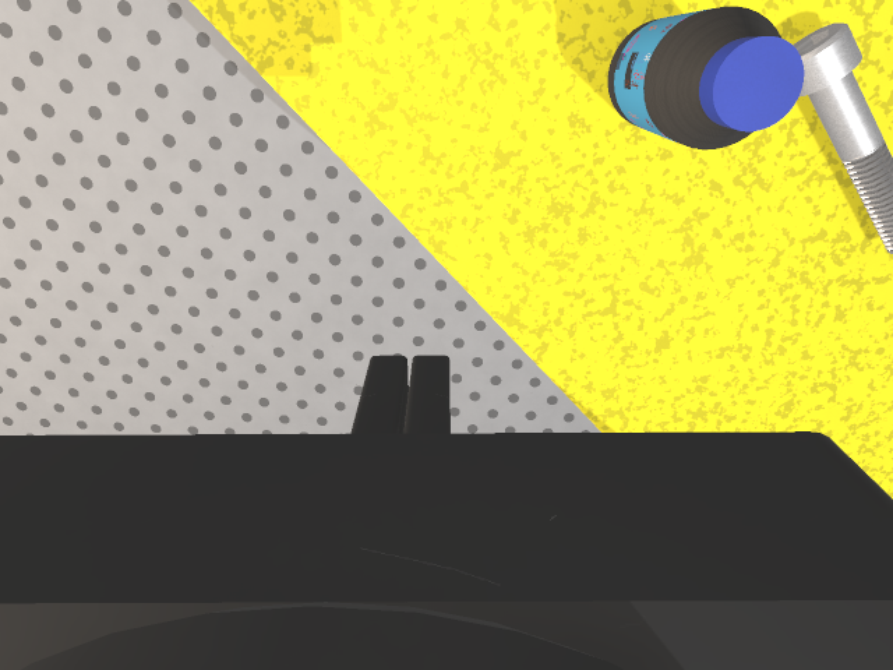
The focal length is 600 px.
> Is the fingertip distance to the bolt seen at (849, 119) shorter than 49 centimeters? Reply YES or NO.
YES
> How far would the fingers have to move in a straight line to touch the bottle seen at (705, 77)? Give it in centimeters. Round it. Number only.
17
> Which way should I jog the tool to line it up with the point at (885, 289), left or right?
right
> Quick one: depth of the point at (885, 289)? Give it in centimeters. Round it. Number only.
35
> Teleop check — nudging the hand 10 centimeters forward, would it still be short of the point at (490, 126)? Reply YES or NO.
YES
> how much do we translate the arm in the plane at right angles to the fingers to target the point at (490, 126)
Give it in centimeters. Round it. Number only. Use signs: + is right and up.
(3, 3)
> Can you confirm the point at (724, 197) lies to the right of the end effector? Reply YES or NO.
YES
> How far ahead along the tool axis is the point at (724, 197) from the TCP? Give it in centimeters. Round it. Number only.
22
